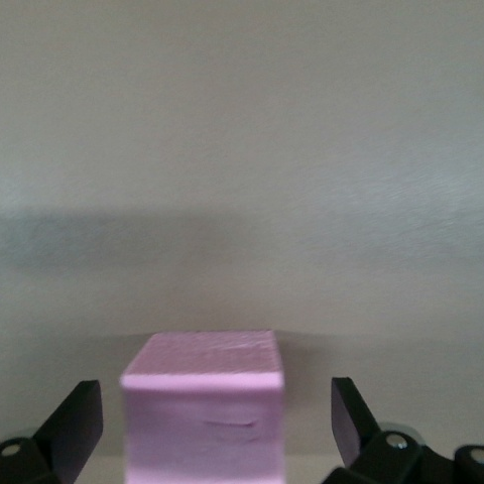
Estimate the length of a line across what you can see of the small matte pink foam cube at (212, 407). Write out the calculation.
Physical span ≈ 5.8 cm
Edges: (124, 409), (283, 406)
Span in the image = √((283 − 124)² + (409 − 406)²) = 159 px
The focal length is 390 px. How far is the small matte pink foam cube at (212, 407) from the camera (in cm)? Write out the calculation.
Depth = focal length × physical span / span in the image = 390 × 5.8 / 159 = 14.2 cm
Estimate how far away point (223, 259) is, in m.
0.20
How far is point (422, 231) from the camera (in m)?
0.20
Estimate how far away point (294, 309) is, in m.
0.20
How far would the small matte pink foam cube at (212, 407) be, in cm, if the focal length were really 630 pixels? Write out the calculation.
Depth = focal length × physical span / span in the image = 630 × 5.8 / 159 = 23.0 cm
